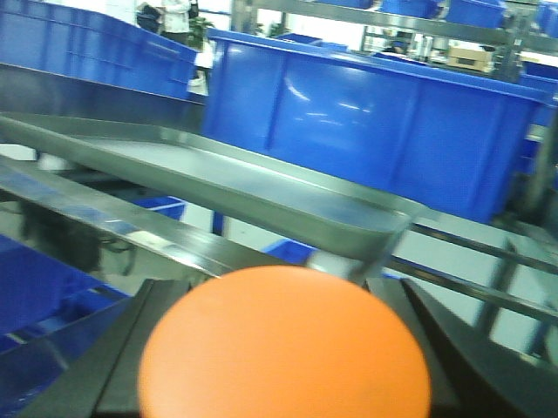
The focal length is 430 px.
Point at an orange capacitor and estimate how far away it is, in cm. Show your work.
Pixel: (283, 340)
Edges: (147, 341), (416, 341)
Span in pixels = 416 - 147 = 269 px
True span ≈ 4.9 cm
Distance from the camera = focal length × true span / span in pixels = 430 × 4.9 / 269 = 7.8 cm
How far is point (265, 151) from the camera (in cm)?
64.8
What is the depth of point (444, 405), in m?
0.080
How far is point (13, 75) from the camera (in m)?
0.514
